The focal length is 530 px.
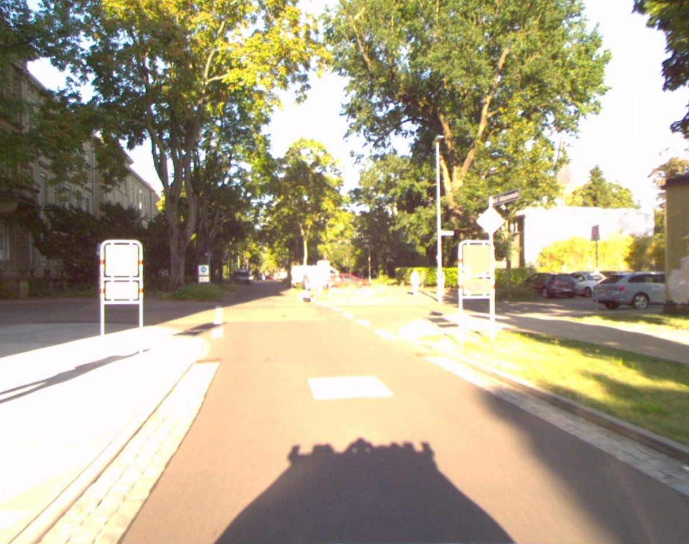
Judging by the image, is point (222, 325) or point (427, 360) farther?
point (222, 325)

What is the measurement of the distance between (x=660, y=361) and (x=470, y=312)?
42.1 feet

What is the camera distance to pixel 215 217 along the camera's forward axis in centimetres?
4982

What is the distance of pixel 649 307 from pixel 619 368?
1346 centimetres

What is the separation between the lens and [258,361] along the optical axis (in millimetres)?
10488

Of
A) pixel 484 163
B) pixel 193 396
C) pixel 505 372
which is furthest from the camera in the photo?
pixel 484 163

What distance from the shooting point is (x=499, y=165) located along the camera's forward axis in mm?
35436

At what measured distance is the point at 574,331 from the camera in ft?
44.0

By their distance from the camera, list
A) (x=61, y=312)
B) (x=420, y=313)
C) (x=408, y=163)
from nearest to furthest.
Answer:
(x=420, y=313)
(x=61, y=312)
(x=408, y=163)

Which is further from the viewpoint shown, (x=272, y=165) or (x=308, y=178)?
(x=308, y=178)

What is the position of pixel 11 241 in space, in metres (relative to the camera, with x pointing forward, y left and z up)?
(33.88, 21.54, 1.97)

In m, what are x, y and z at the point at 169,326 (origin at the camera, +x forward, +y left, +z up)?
(16.95, 5.68, -1.77)

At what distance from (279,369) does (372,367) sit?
171 cm

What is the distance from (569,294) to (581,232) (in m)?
13.5

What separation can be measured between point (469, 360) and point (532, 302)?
19413 millimetres

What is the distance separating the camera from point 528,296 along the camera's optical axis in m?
28.3

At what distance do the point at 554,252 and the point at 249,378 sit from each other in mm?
31087

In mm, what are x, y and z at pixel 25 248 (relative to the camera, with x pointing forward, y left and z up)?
(35608, 21680, 1551)

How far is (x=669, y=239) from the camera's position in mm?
16390

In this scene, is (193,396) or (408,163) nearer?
(193,396)

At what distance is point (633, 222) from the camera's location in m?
41.2

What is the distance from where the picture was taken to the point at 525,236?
134ft

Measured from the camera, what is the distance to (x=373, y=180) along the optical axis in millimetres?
41352
